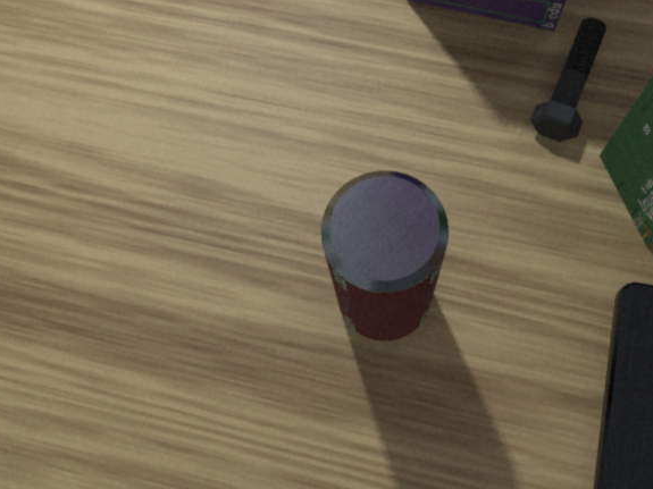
Depth estimate for the can at pixel [384, 252], please. Measure in cm.
Answer: 32.6 centimetres.
Tell me if point [324, 386] is beyond 80 centimetres from the camera. Yes or no?
Answer: No.
distance the bolt at pixel [570, 85] and point [324, 386]
Measure in cm.
Answer: 22.3 centimetres.
What's the camera depth reading for the bolt at pixel [570, 85] in cm?
Answer: 46.3 centimetres.
What's the camera's distance to point [311, 1] in cm?
Answer: 51.3 centimetres.
What distance separates point [562, 330] from the can at pixel [384, 252] in cm?
Answer: 16.7 centimetres.
Is point [383, 291] nearer the camera than point [111, 338] is? Yes or no?
Answer: Yes.
